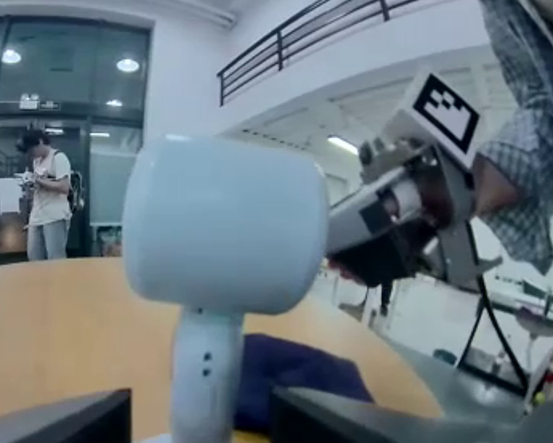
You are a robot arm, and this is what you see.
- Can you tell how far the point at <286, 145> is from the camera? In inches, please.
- The depth is 188.6 inches.
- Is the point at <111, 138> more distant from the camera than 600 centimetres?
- no
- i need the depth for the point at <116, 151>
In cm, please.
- I'd say 308.8 centimetres.
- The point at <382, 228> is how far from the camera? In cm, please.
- Looks like 17.4 centimetres.
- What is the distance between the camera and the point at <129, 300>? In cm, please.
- The point at <129, 300> sits about 35.8 centimetres away.
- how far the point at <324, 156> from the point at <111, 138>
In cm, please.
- Roughly 415.8 centimetres.
